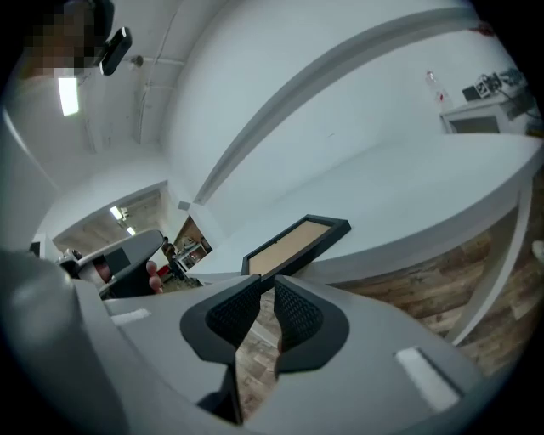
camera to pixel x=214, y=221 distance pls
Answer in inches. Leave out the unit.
84.1
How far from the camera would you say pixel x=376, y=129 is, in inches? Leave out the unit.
24.1
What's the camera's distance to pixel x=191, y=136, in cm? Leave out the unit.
131.2
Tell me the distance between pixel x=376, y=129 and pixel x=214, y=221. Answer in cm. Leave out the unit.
237.1
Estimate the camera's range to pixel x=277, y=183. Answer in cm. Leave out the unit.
119.6
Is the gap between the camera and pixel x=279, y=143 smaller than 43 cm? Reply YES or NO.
NO
